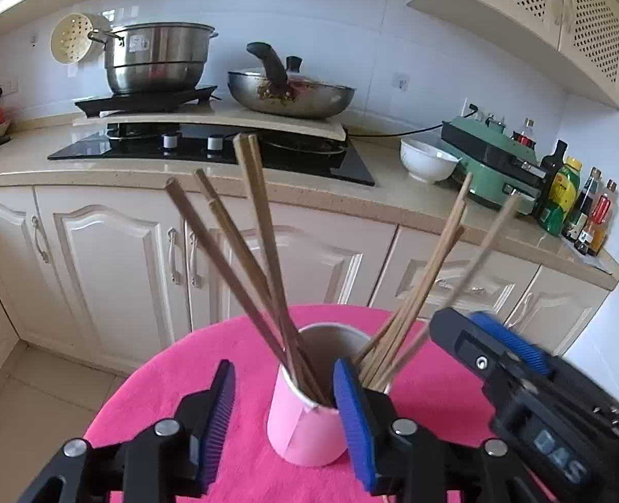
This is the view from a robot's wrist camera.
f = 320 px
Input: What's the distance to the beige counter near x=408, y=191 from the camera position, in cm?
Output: 63.6
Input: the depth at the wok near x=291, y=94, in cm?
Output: 59.9
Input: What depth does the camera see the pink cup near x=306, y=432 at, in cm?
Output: 19.2
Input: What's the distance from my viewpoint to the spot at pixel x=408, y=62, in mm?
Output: 883
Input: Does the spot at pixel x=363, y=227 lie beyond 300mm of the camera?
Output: Yep
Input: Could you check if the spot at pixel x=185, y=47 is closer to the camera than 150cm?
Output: Yep
